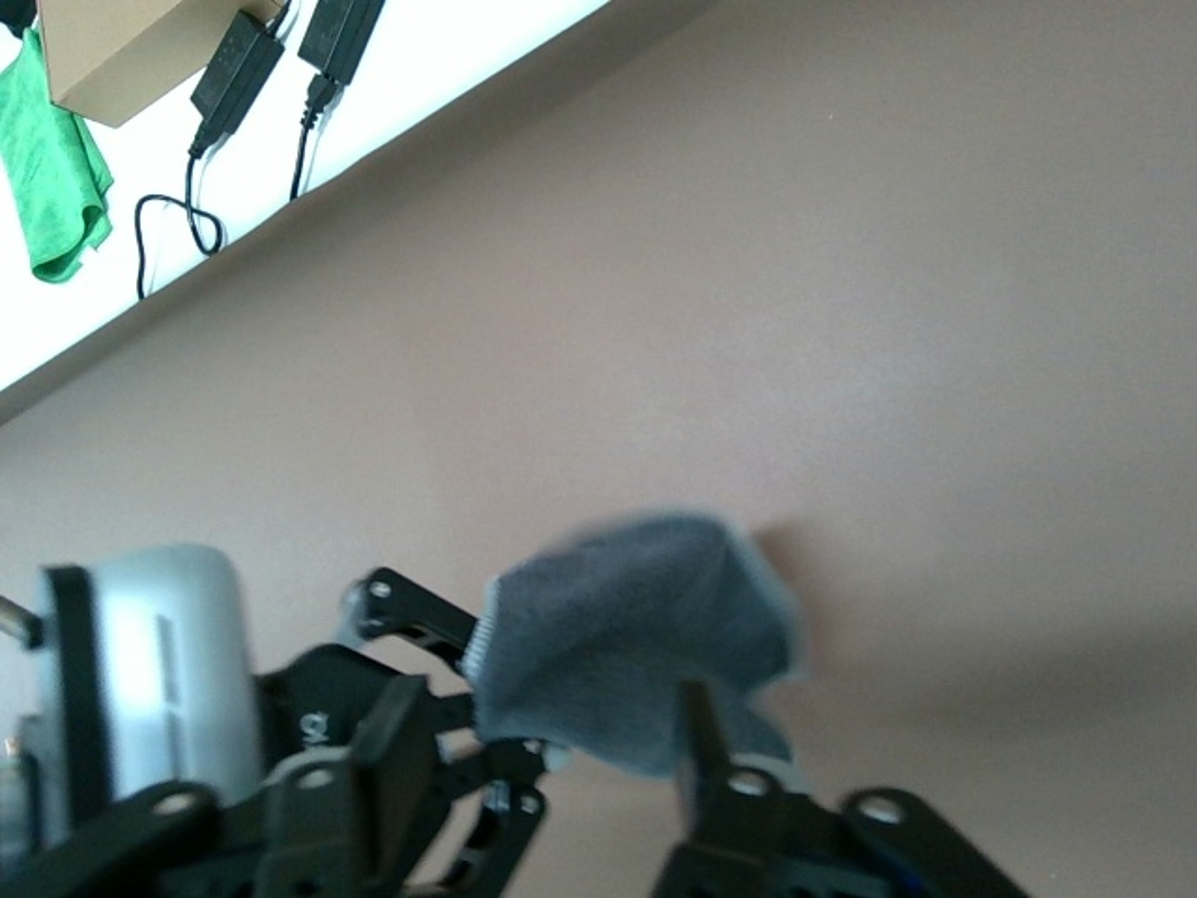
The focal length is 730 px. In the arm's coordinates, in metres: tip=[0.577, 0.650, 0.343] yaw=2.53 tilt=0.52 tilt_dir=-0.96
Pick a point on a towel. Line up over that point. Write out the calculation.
Towel: at (591, 635)
Spot straight below the gripper: (636, 672)
Offset right in the picture ≈ -0.011 m
Offset up in the picture ≈ 0.011 m
Picture right, in the arm's axes = (cos(yaw), sin(yaw)) = (cos(2.53), sin(2.53)) = (-0.819, 0.574)
Picture up, in the arm's axes = (-sin(yaw), cos(yaw)) = (-0.574, -0.819)
Move = offset right × picture right + offset up × picture up = -0.011 × (-0.819, 0.574) + 0.011 × (-0.574, -0.819) = (0.003, -0.015) m
Goal = tip + move = (0.577, 0.650) + (0.003, -0.015) = (0.580, 0.635) m
Length of the move = √(0.003² + (-0.015)²) = 0.015 m
Lined up before the move (within 0.02 m)? 0.015 < 0.02, so yes
